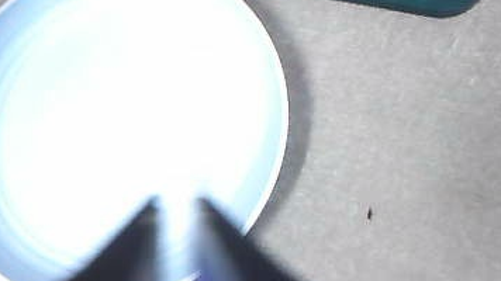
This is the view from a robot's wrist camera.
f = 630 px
Please say if the blue plate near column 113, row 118 is on the left or right of the tool. Use a full sentence. In this image, the blue plate sits on the gripper's left.
Along the direction of approach, how far does the blue plate lie ahead of the tips in cm? Round it. Use a full sentence. The axial distance from the jaws to the blue plate is 23 cm.
